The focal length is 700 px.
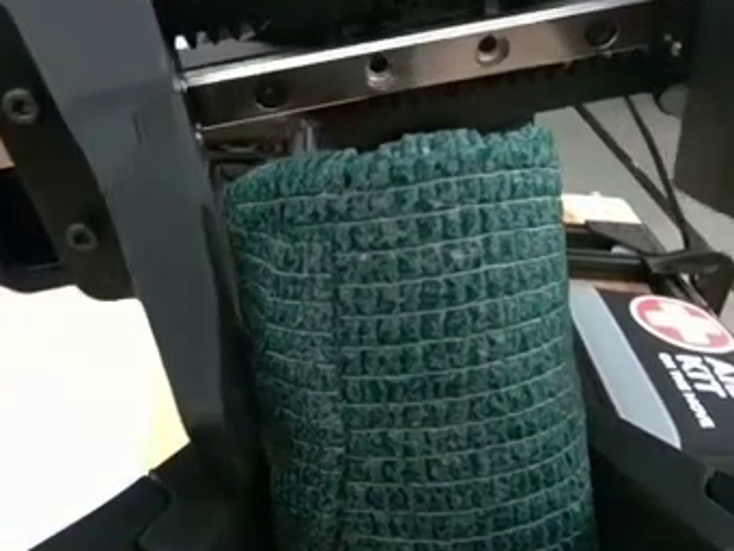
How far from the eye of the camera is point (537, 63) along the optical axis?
0.126m

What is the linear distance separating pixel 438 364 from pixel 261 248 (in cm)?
2.1

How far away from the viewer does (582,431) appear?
76mm

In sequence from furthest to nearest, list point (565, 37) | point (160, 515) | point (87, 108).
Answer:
point (565, 37) → point (87, 108) → point (160, 515)

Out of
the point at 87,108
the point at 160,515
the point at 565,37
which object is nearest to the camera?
the point at 160,515

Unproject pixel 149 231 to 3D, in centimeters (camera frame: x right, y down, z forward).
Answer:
(-2.4, -0.5, 7.9)

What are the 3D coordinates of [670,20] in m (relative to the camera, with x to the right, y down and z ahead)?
(0.053, -0.045, 0.125)

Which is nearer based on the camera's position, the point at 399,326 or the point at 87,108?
the point at 399,326

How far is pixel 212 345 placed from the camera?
0.226 feet

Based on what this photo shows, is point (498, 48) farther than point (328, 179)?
Yes

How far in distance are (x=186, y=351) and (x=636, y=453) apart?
5.1 centimetres

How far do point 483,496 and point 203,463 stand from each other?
3.0 centimetres

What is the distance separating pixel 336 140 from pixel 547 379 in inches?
2.88

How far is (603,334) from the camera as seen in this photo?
0.428 metres

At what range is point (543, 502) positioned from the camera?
0.228ft

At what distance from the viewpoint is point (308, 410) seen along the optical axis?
70 mm

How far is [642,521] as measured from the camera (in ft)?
0.231

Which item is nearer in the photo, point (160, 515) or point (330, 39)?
point (160, 515)

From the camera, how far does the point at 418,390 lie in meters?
0.066

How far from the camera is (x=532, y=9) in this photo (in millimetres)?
124

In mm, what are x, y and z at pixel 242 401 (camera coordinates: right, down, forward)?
(-13, 14, 75)

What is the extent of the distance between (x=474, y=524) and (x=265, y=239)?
3.5cm
